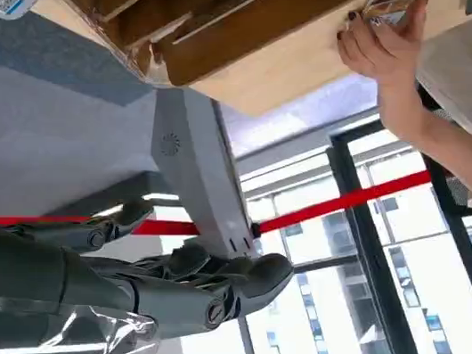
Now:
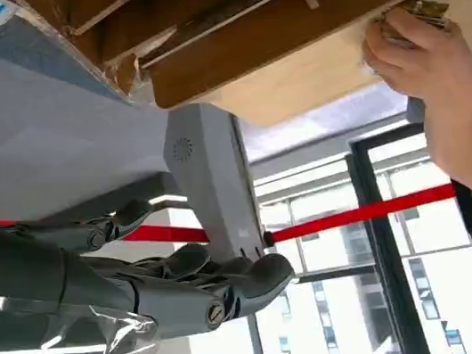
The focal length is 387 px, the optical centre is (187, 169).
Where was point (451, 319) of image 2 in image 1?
[431, 306]
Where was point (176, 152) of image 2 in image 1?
[164, 147]
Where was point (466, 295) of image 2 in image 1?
[444, 281]
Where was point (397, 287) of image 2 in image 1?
[380, 277]
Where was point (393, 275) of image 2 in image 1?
[376, 266]
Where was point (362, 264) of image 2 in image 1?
[344, 254]
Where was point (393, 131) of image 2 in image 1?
[370, 124]
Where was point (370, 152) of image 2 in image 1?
[350, 144]
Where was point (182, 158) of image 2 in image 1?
[169, 153]
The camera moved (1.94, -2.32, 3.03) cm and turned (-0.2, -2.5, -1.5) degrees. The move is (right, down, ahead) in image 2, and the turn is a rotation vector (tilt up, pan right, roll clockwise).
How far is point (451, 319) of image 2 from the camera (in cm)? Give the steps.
In image 1: (431, 306)
Lens distortion: small
Corrected for the turn = (431, 306) rotated by (0.2, 2.5, 1.5) degrees = (451, 315)
Shift in y = 315 - 319 = -4 px, too small to triangulate
Depth: about 296.7 cm
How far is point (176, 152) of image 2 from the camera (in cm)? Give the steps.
In image 1: (164, 147)
Lens distortion: small
Corrected for the turn = (164, 147) rotated by (0.2, 2.5, 1.5) degrees = (182, 145)
Shift in y = 145 - 152 = -7 px, too small to triangulate
Depth: about 147.3 cm
